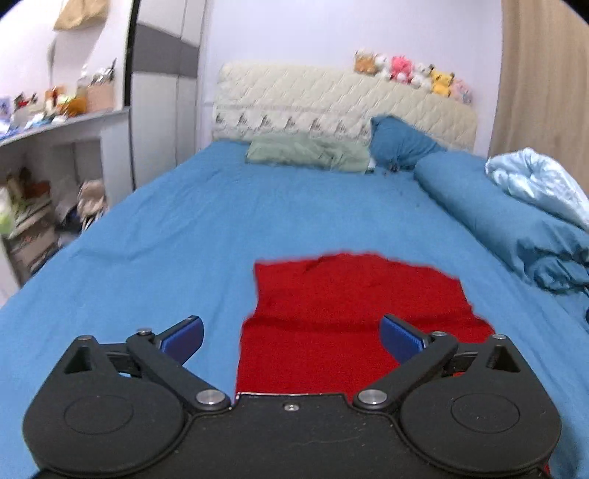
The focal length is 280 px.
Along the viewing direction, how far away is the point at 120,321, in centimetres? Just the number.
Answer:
36.1
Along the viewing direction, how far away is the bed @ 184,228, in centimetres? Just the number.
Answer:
63.7
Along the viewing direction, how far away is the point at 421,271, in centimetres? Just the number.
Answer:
57.3
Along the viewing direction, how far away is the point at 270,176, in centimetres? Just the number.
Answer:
108.8
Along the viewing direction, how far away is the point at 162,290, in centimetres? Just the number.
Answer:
44.0
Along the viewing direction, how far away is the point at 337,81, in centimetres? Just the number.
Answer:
142.7
